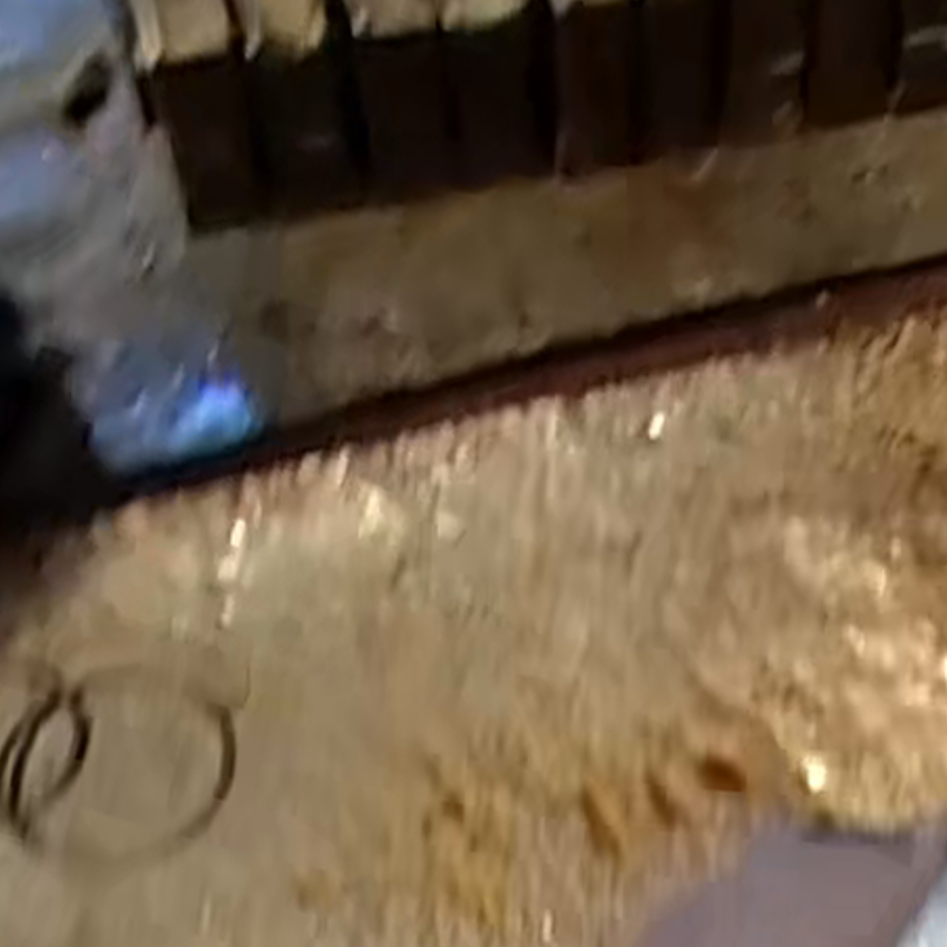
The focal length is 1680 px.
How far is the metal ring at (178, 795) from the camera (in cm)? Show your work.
Edges: (0, 765), (237, 765)
Real span: about 14.5 cm
Apparent span = 237 - 0 = 237 px
Depth = focal length * real span / apparent span = 1680 * 14.5 / 237 = 102.8 cm
